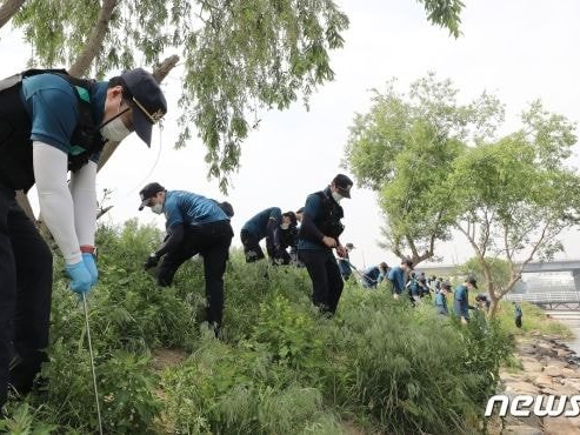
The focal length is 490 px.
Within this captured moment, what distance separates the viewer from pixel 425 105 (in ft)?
83.4

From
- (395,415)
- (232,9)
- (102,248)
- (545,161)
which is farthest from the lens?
(545,161)

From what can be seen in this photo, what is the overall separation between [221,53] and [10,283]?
5770mm

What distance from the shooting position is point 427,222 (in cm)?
2425

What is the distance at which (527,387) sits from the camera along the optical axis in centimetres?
1019

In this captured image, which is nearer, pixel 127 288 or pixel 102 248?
pixel 127 288

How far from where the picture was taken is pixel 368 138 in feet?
87.7

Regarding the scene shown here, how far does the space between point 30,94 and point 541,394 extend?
10498 millimetres

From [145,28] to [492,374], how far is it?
22.9 feet

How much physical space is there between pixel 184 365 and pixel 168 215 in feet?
5.40

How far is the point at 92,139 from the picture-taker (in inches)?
84.4

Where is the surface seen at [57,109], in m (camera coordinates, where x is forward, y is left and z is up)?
(1.89, 0.93, 0.43)

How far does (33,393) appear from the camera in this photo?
2268mm

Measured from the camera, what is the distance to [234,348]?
431 centimetres

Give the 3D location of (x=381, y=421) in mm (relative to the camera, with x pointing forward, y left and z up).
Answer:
(4041, -751, -1679)

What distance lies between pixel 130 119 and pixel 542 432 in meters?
5.99

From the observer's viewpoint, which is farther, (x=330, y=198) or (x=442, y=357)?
(x=330, y=198)

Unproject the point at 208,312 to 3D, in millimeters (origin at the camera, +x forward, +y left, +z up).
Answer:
(4565, 771, -898)

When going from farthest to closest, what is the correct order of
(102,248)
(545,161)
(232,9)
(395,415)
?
(545,161) → (232,9) → (102,248) → (395,415)

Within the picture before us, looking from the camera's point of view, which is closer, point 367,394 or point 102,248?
point 367,394

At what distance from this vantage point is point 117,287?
13.1 feet

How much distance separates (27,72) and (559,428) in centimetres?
736

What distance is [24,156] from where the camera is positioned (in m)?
2.03
